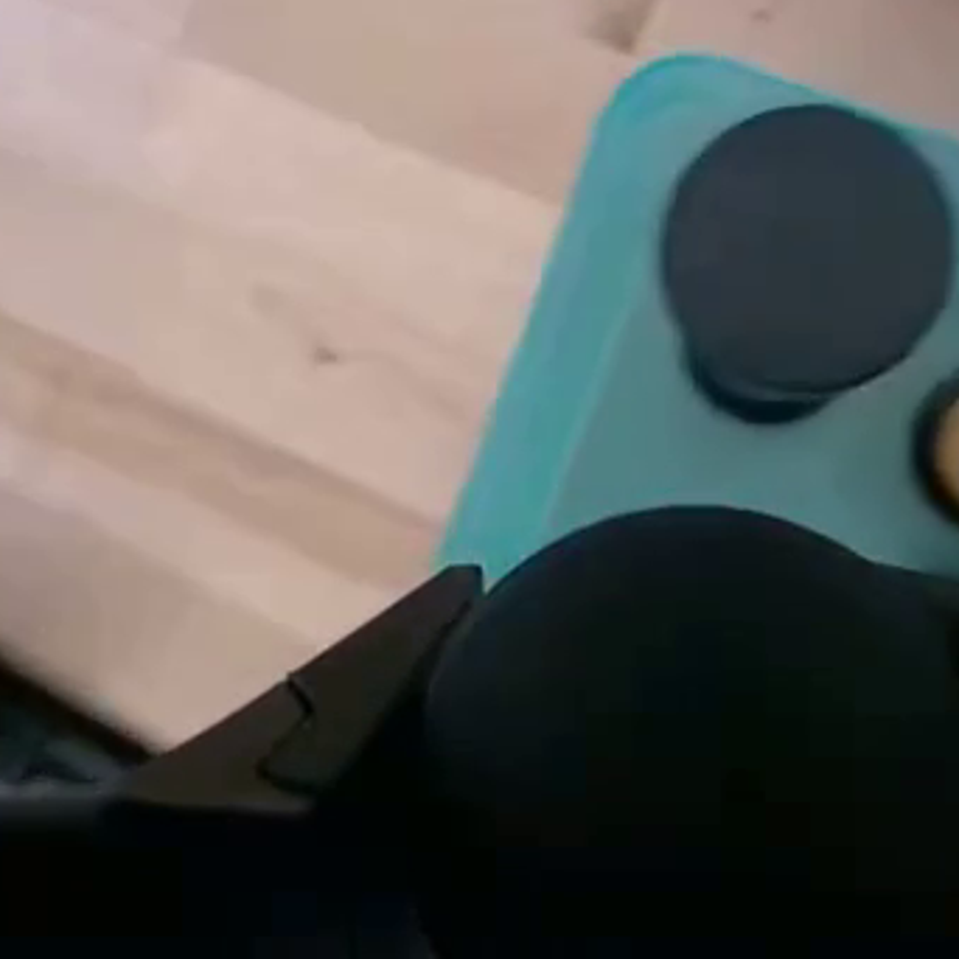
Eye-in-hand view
**In the image, to move the black round short cylinder at <806, 239> to the teal plastic tray at <607, 441>, is the direction down or up? Format: JSON**
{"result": "down"}

**For the black round short cylinder at <806, 239>, the stationary target, which direction must the teal plastic tray at <607, 441> be moved horizontally in the image? Format: JSON**
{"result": "right"}

**Is the black round short cylinder at <806, 239> less than 0.028 meters in width? Format: JSON**
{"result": false}

**What is the depth of the black round short cylinder at <806, 239> relative to the teal plastic tray at <607, 441>, as seen from the camera: closer or farther? Format: JSON**
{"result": "closer"}

